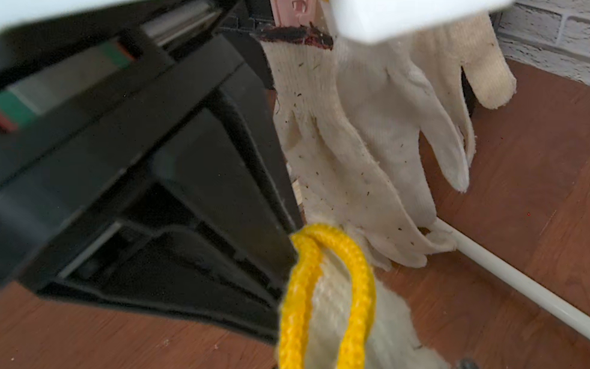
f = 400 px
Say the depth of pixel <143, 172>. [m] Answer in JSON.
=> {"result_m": 0.095}
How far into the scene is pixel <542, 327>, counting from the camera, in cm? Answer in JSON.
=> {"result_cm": 29.8}
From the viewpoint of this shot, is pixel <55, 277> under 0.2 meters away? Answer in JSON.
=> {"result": true}
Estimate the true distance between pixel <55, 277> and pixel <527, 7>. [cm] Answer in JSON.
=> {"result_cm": 58.5}
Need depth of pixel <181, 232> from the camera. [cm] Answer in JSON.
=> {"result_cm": 10.9}
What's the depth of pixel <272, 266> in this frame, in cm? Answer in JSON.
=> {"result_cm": 11.7}
